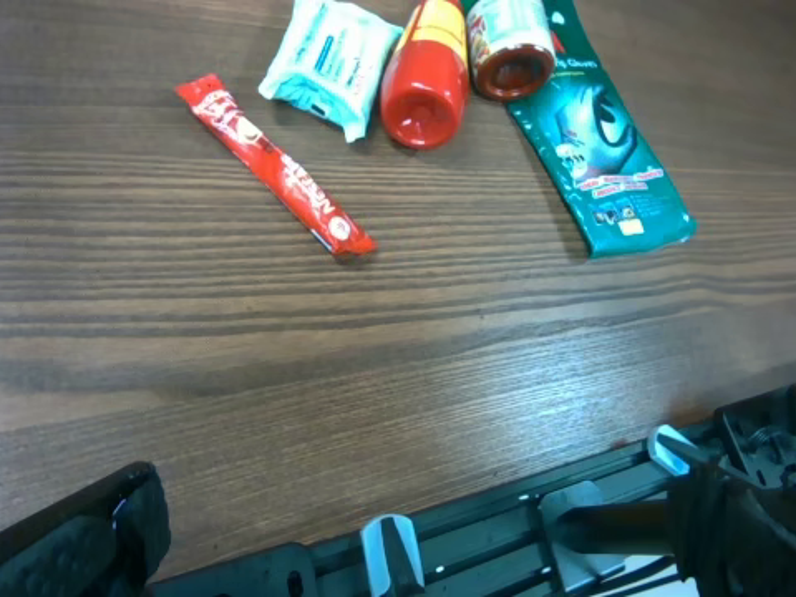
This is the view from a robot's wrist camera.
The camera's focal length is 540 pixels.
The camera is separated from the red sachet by 330 mm.
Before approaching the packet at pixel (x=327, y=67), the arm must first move 65 mm left and 54 mm up.
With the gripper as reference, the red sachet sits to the left.
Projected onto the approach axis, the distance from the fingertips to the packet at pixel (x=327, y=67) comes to 315 mm.
